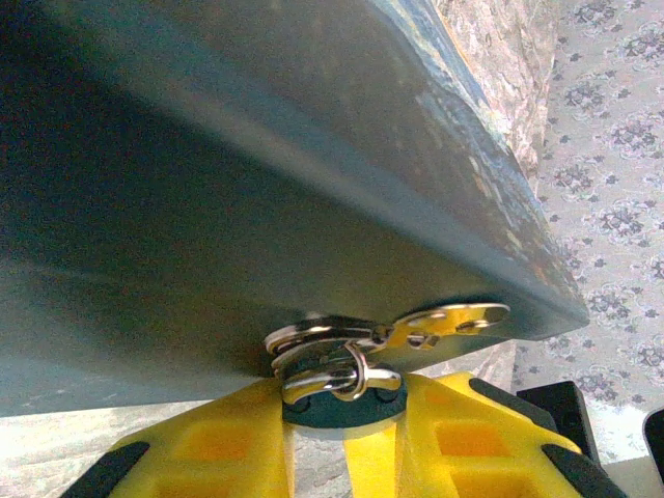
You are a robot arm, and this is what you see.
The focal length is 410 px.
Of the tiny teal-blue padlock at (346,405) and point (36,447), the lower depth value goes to the tiny teal-blue padlock at (346,405).
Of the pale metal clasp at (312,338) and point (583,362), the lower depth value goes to the pale metal clasp at (312,338).
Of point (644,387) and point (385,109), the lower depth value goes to point (385,109).
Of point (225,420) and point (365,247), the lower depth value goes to point (365,247).
